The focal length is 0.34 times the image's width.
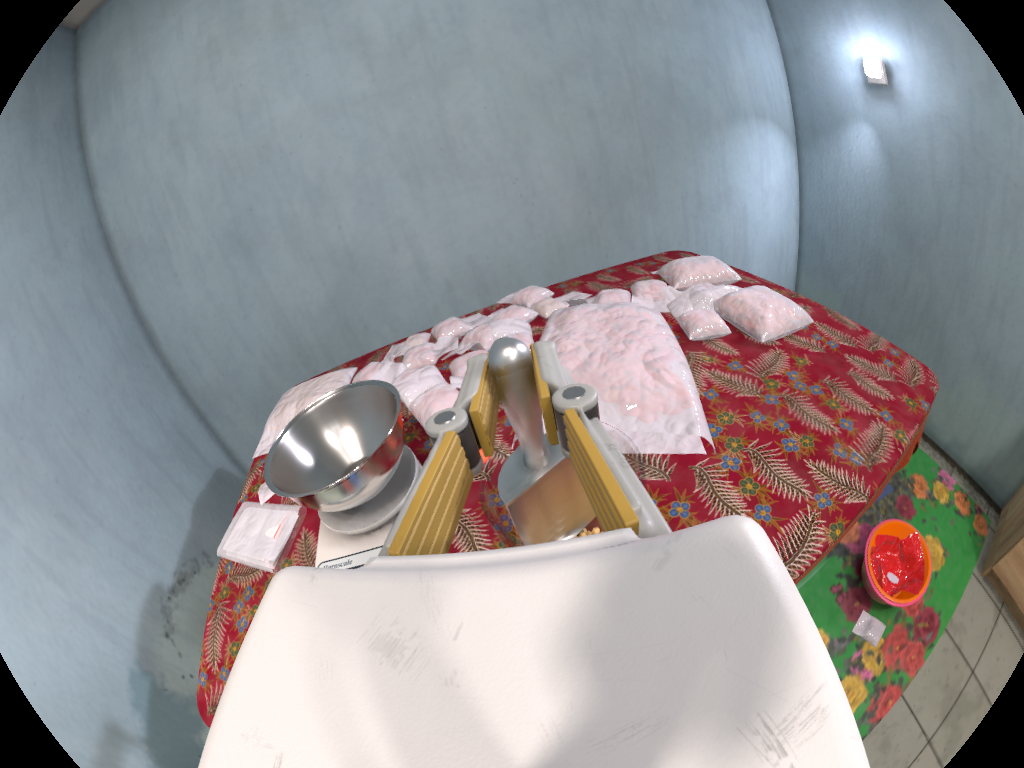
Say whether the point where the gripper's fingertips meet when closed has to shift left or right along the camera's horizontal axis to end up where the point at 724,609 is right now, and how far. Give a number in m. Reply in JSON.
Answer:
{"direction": "right", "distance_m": 0.026}

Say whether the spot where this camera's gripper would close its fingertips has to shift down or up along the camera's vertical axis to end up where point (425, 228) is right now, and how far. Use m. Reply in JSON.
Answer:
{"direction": "up", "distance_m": 0.443}

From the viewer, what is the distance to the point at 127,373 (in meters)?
0.605

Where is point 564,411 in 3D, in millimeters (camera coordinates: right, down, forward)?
(18, 9, 118)

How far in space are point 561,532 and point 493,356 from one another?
205 mm

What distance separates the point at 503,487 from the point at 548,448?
0.129 ft

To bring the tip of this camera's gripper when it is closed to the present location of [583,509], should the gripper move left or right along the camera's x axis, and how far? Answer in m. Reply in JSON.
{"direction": "right", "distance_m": 0.060}

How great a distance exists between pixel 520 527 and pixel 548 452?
6.7 cm

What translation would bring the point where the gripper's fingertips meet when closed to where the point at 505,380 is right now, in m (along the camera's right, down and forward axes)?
(-0.005, -0.001, -0.008)

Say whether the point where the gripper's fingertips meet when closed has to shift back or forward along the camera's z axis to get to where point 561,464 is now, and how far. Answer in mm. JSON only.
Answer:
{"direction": "forward", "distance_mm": 77}

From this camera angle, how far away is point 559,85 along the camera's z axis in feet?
2.516

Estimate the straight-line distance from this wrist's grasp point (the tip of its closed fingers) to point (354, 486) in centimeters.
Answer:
24.1

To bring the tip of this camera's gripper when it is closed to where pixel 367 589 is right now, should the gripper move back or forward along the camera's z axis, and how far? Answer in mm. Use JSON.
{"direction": "back", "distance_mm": 124}

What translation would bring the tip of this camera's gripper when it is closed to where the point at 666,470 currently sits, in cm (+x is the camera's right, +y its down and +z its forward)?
(17.5, 10.0, 19.1)

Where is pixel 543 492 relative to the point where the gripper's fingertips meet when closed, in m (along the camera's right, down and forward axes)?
(0.023, 0.084, 0.086)

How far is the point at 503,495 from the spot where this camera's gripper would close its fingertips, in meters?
0.072

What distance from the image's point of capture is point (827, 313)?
0.502 metres

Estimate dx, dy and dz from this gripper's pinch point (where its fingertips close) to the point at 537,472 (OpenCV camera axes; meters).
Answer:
(0.014, 0.054, 0.034)

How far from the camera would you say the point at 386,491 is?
0.395 metres

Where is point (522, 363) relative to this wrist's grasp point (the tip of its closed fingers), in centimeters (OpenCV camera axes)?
(0.3, -0.9, -1.1)
